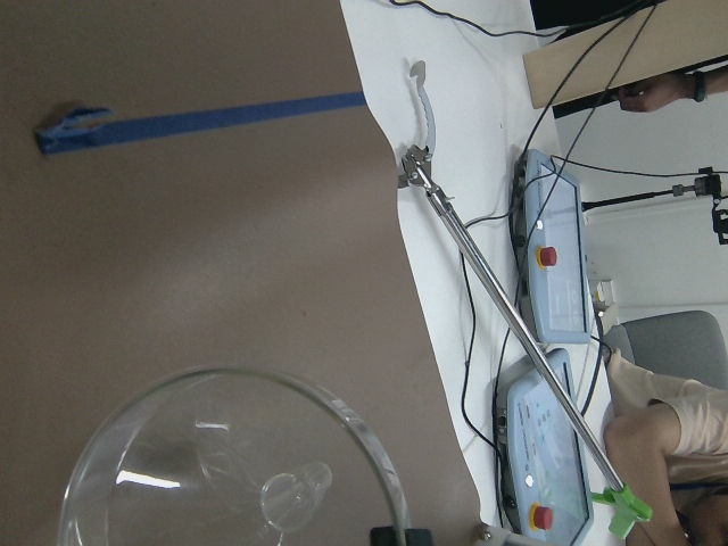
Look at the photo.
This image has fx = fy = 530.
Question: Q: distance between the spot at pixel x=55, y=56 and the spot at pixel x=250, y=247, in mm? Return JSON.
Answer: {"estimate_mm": 124}

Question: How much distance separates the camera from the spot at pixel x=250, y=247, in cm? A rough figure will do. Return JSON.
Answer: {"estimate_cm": 29}

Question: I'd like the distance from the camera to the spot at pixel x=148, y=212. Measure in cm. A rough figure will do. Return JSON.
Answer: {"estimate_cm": 25}

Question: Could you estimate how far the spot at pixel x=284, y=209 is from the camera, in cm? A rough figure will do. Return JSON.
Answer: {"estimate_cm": 31}

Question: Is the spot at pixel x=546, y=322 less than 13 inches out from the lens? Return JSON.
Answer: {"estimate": false}

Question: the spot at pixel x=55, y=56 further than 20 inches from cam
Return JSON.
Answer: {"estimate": false}

